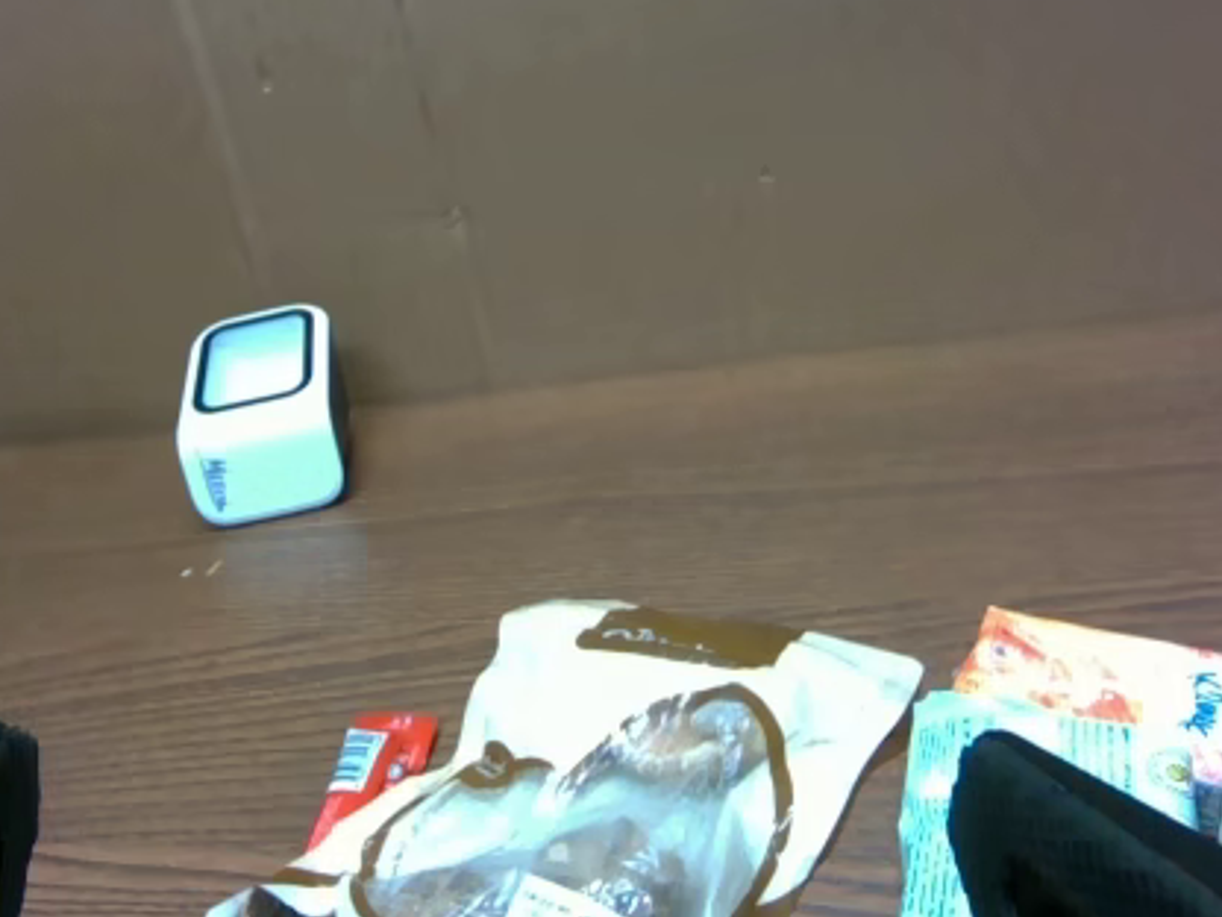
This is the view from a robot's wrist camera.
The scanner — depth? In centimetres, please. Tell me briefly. Roughly 53.2 cm.
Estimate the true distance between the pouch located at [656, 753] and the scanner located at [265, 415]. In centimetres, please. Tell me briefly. Roughly 31.4 cm.
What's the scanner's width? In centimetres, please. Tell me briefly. Probably around 9.4 cm.
